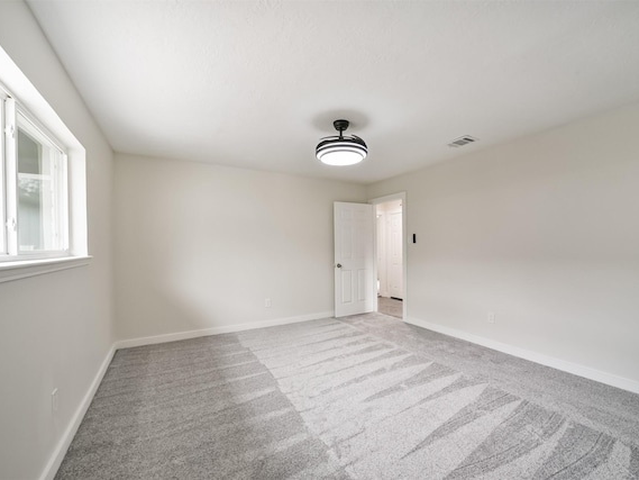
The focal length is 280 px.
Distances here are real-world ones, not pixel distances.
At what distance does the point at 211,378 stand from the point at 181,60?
258 cm

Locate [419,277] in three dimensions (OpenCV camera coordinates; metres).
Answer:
(1.55, 0.57, 4.29)

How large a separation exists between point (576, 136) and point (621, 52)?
3.60 feet

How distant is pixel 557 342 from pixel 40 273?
408cm

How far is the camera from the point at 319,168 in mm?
4201

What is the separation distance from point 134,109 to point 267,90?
1.24 metres

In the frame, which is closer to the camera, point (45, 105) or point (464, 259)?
point (45, 105)

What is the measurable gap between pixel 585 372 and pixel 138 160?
5376 millimetres

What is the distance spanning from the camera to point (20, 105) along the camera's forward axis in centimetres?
157

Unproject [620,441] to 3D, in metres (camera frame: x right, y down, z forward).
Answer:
(1.89, 1.26, 1.70)

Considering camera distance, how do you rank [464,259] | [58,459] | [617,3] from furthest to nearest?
1. [464,259]
2. [58,459]
3. [617,3]

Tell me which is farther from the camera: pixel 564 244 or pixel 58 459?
pixel 564 244

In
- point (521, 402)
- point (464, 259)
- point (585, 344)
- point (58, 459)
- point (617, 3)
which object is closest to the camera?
point (617, 3)

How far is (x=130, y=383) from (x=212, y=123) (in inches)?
98.3

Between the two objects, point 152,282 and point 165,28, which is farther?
point 152,282

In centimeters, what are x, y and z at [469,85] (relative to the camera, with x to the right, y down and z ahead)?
(112, -114, 205)

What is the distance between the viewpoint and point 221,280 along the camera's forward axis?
13.3 feet

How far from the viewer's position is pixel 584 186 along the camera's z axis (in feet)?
8.35

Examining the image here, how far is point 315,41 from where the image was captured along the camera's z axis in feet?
5.36

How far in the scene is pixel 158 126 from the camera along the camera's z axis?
279 cm

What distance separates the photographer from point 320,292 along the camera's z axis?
4.85 metres

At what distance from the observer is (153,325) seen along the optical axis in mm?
3684

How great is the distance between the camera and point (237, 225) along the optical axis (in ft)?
13.7
